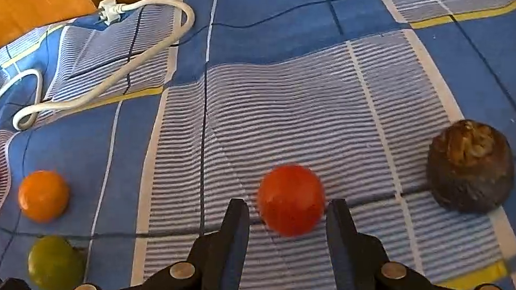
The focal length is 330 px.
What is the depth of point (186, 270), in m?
0.076
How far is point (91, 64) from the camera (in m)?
0.264
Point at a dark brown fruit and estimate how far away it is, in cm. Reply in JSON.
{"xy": [471, 174], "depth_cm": 11.3}
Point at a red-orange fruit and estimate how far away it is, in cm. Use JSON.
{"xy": [292, 199], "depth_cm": 12.6}
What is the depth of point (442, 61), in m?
0.174
